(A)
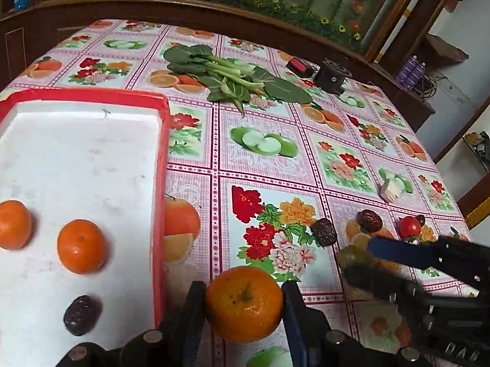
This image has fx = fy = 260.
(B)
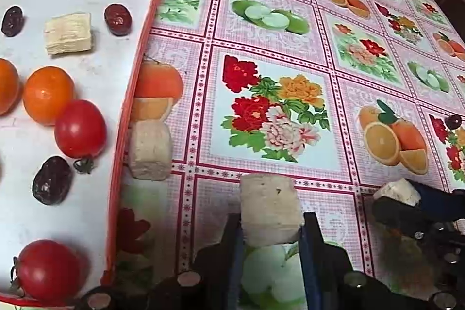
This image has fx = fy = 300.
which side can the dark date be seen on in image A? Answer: left
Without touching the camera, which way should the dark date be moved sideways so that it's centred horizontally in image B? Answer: right
